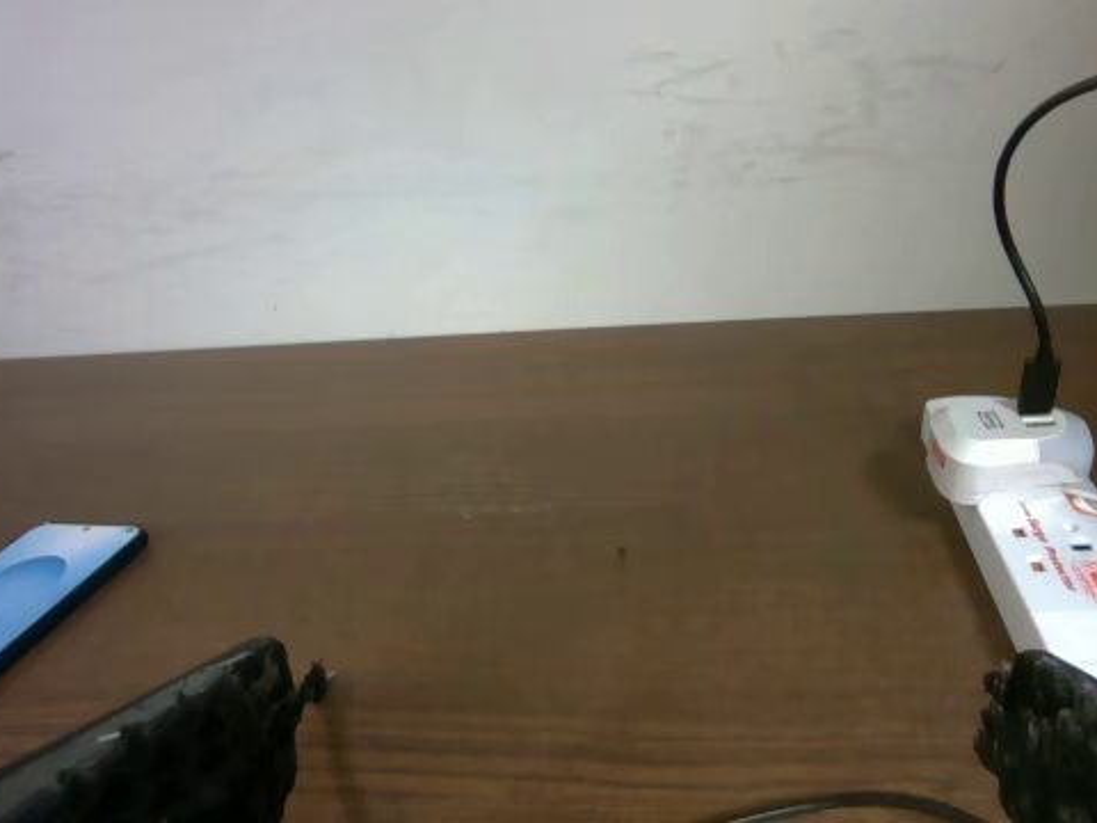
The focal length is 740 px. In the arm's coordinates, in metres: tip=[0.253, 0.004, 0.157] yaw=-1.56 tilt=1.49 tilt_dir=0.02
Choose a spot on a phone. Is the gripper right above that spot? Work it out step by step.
Phone: pixel (3, 606)
Spot straight below the gripper: below the picture
Offset right in the picture ≈ -0.333 m
Offset up in the picture ≈ 0.196 m
Picture right, in the arm's axes = (cos(yaw), sin(yaw)) = (cos(-1.56), sin(-1.56)) = (0.011, -1.000)
Picture up, in the arm's axes = (-sin(yaw), cos(yaw)) = (1.000, 0.011)
Move = offset right * picture right + offset up * picture up = -0.333 * (0.011, -1.000) + 0.196 * (1.000, 0.011) = (0.192, 0.335) m
New position = tip + move = (0.253, 0.004) + (0.192, 0.335) = (0.445, 0.339) m
Length of the move = sqrt(0.192^2 + 0.335^2) = 0.386 m
Lined up (within 0.02 m)? 0.386 >= 0.02, so no
